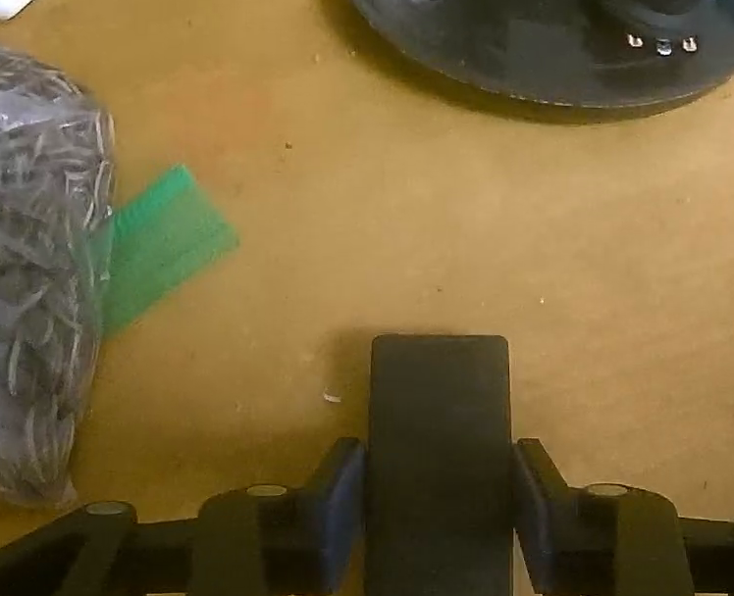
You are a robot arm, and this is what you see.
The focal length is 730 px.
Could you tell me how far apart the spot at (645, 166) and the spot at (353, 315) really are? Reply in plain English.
The segment joining the spot at (645, 166) and the spot at (353, 315) has a length of 8.4 cm.
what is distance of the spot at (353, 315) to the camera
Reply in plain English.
The spot at (353, 315) lies at roughly 16.4 cm from the camera.
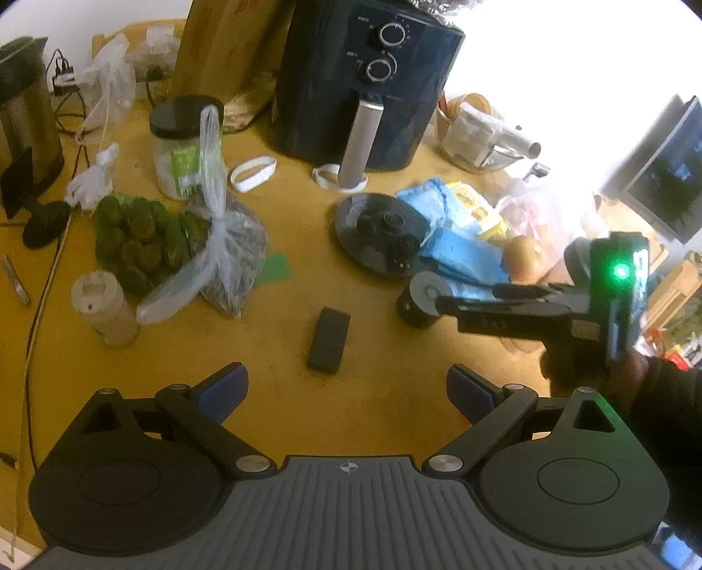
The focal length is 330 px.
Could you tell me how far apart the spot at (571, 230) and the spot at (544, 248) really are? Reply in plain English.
The segment joining the spot at (571, 230) and the spot at (544, 248) has a length of 5.8 cm.
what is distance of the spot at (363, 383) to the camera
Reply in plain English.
The spot at (363, 383) lies at roughly 30.6 cm from the camera.
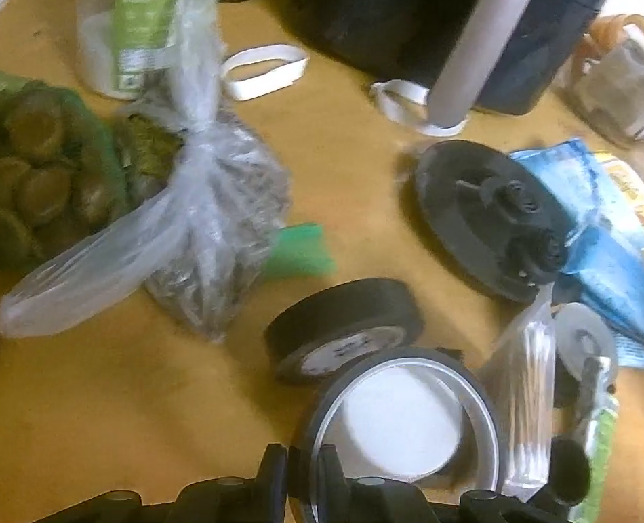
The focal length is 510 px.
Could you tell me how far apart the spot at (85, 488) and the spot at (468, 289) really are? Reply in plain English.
The segment joining the spot at (85, 488) and the spot at (468, 289) has a length of 20.9 cm.
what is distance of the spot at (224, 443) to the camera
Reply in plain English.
The spot at (224, 443) lies at roughly 16.9 cm from the camera.
